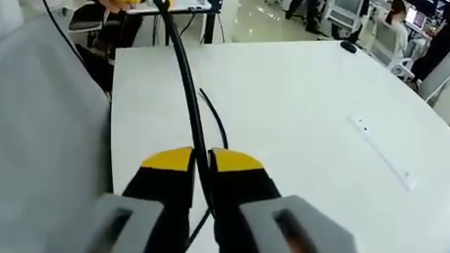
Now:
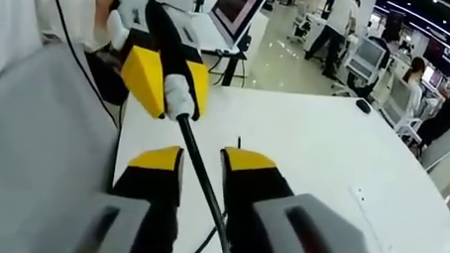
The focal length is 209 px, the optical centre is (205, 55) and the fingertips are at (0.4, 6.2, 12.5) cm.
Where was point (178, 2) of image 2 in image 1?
out of view
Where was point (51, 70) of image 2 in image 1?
[37, 42]
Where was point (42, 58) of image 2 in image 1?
[28, 30]
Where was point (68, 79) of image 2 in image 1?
[55, 51]
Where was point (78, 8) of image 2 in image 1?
out of view
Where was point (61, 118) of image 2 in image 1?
[52, 87]
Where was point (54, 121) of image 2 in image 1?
[44, 90]
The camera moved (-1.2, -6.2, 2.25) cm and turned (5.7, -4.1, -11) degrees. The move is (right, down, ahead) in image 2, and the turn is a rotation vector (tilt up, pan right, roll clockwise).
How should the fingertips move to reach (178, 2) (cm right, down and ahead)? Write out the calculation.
Same point in image 1: out of view, so can't triangulate
Depth ≈ 20.7 cm
Right of the camera ≈ -2.7 cm
Down from the camera ≈ -5.4 cm
From the fingertips = (right, down, depth) - fingertips = (-2.7, -5.4, 20.7) - (0.4, 6.2, 12.5) = (-3.1, -11.6, 8.2) cm
Between the fingers? no
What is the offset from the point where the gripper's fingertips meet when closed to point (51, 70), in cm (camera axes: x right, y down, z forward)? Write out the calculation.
Same point in image 1: (37, 42)
Lens distortion: too large to triangulate
Depth ≈ 24.0 cm
Right of the camera ≈ -22.1 cm
Down from the camera ≈ 2.3 cm
From the fingertips = (right, down, depth) - fingertips = (-22.1, 2.3, 24.0) - (0.4, 6.2, 12.5) = (-22.5, -3.9, 11.5) cm
Between the fingers? no
